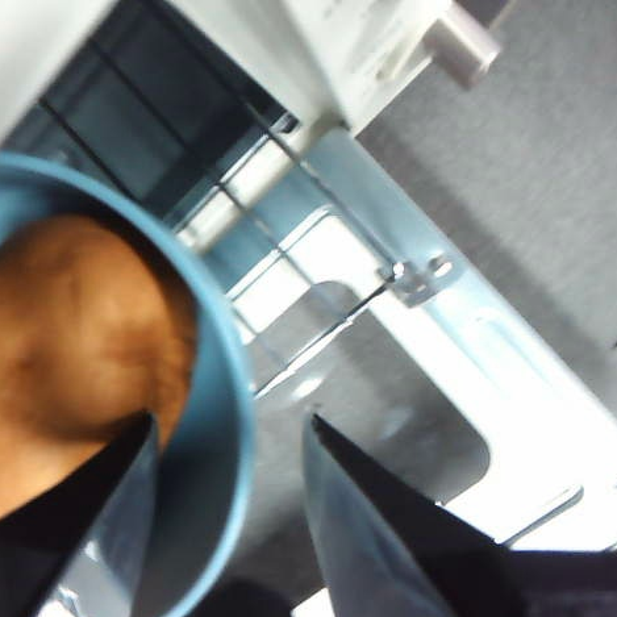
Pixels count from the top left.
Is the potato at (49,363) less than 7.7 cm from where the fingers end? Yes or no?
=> Yes
